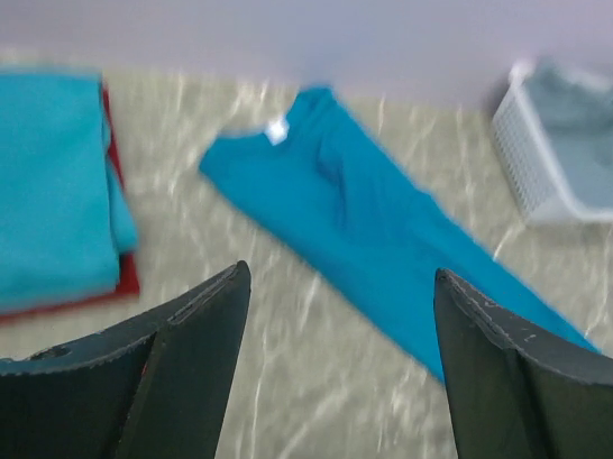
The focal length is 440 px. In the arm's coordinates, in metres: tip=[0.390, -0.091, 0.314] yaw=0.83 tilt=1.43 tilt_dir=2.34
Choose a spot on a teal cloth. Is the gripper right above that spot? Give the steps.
Teal cloth: at (65, 219)
Where the gripper would land: (205, 399)
Offset right in the picture ≈ -0.136 m
Offset up in the picture ≈ 0.109 m
Picture right, in the arm's axes = (cos(yaw), sin(yaw)) = (cos(0.83), sin(0.83)) = (0.675, 0.738)
Picture up, in the arm's axes = (-sin(yaw), cos(yaw)) = (-0.738, 0.675)
Move = offset right · picture right + offset up · picture up = -0.136 · (0.675, 0.738) + 0.109 · (-0.738, 0.675) = (-0.172, -0.027) m
Target = tip + move = (0.390, -0.091) + (-0.172, -0.027) = (0.218, -0.118) m
Distance to move = √((-0.172)² + (-0.027)²) = 0.174 m
Lined up (within 0.02 m)? 0.174 ≥ 0.02, so no
